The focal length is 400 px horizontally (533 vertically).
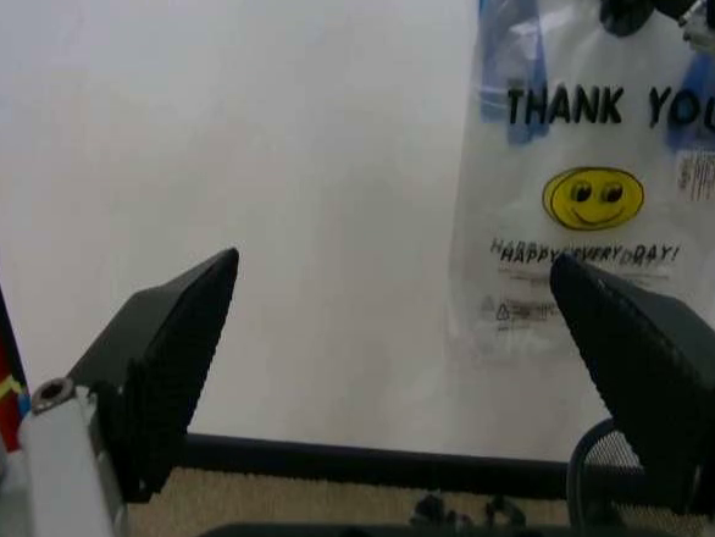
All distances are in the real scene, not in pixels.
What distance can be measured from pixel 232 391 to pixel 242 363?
41 mm

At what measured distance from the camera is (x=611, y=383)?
9.8 cm

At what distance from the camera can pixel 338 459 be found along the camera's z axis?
0.601m

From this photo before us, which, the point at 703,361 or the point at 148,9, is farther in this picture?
the point at 148,9

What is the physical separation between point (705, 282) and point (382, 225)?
420mm

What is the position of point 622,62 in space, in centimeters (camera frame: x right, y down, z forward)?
(29.3, -17.0, 42.8)

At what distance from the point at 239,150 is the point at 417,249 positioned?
0.239m

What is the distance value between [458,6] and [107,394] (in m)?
0.446

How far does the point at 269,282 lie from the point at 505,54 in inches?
13.99

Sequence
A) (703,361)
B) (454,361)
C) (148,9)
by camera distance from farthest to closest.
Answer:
(454,361), (148,9), (703,361)

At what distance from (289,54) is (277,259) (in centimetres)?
19.0

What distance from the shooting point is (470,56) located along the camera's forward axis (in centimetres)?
43.6

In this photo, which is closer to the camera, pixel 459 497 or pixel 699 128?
pixel 699 128

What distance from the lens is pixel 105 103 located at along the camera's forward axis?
1.545 ft

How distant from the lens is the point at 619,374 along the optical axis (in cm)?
9.5

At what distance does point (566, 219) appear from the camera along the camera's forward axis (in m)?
0.482

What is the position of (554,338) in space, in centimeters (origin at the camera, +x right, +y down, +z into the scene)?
(26.7, 7.1, 53.1)

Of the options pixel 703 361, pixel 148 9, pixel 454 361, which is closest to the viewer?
pixel 703 361

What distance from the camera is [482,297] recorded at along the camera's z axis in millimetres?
519

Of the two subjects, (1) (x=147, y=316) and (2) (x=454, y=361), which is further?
(2) (x=454, y=361)

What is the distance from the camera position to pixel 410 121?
0.460 m

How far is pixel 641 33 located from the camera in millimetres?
418

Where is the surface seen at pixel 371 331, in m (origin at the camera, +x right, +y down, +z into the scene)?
(0.020, 0.065, 0.542)
